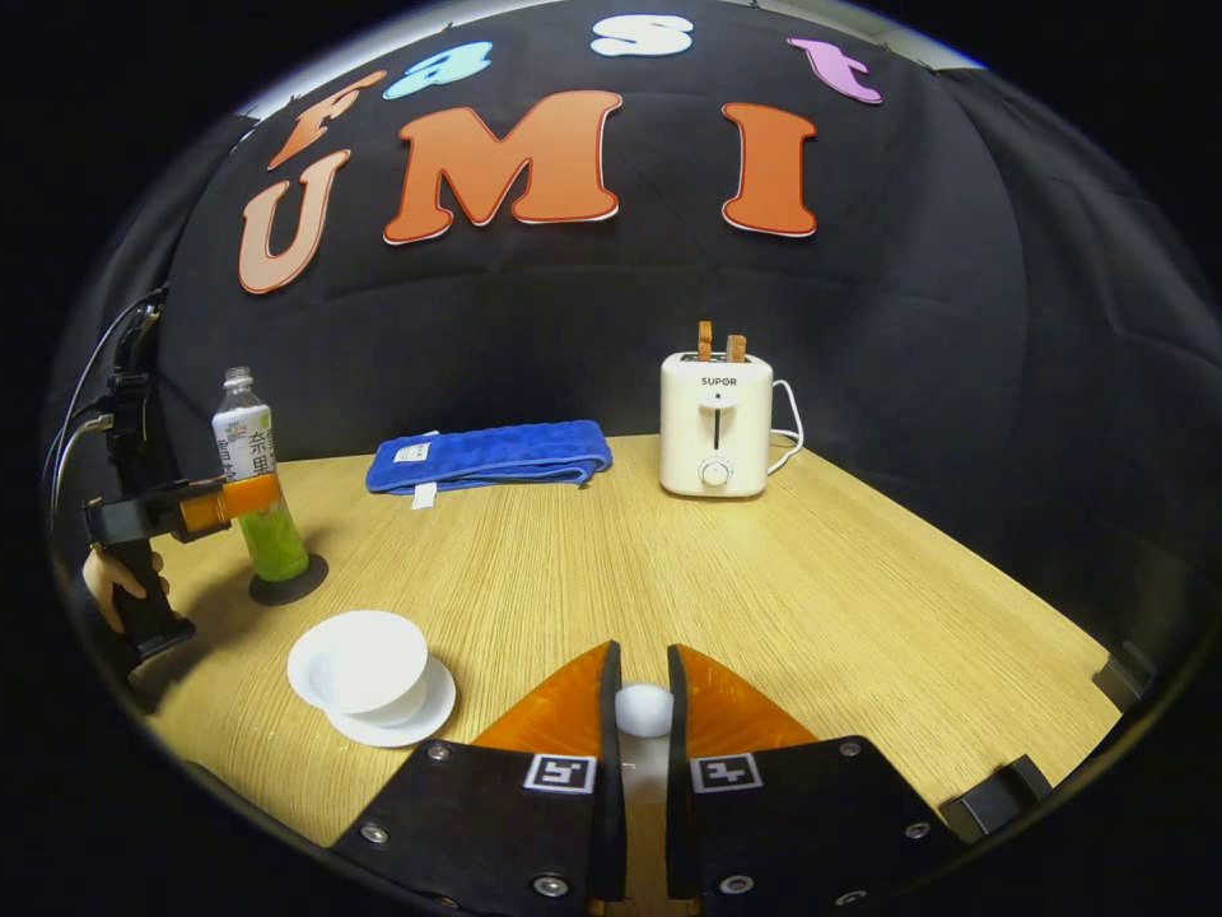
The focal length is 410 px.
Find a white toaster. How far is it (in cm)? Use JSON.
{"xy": [717, 392], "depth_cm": 41.1}
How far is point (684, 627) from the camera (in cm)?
25.0
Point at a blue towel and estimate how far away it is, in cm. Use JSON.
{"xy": [536, 450], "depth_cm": 55.5}
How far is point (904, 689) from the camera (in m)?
0.16
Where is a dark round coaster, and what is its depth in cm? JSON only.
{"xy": [309, 581], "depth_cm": 26.8}
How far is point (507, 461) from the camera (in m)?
0.53
